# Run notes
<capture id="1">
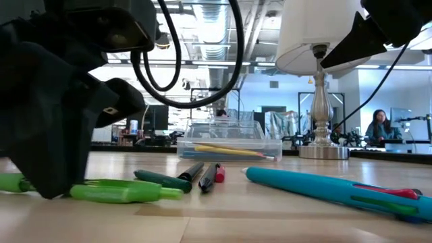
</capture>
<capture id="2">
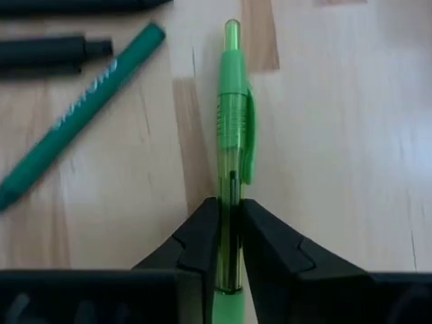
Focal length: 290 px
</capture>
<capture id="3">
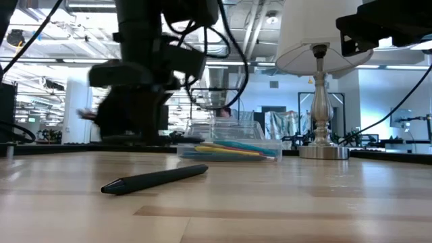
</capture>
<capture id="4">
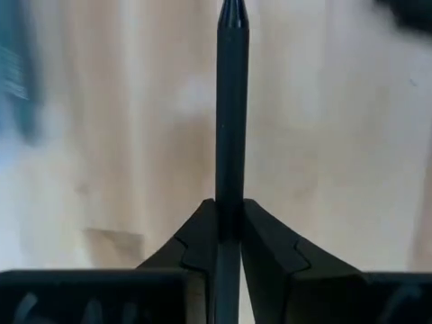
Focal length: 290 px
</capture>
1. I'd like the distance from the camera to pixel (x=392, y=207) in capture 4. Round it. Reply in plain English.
Seen from the camera, pixel (x=392, y=207) in capture 4 lies at a depth of 0.13 m.
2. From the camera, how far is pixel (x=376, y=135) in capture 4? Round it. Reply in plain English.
The depth of pixel (x=376, y=135) in capture 4 is 0.12 m.
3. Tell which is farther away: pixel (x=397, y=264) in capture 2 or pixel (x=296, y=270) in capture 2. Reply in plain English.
Out of pixel (x=397, y=264) in capture 2 and pixel (x=296, y=270) in capture 2, the one further from the camera is pixel (x=397, y=264) in capture 2.
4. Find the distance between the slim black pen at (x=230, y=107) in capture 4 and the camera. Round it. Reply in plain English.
The slim black pen at (x=230, y=107) in capture 4 appears at a camera distance of 0.09 m.
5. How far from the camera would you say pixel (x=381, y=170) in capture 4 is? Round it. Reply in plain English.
The depth of pixel (x=381, y=170) in capture 4 is 0.13 m.
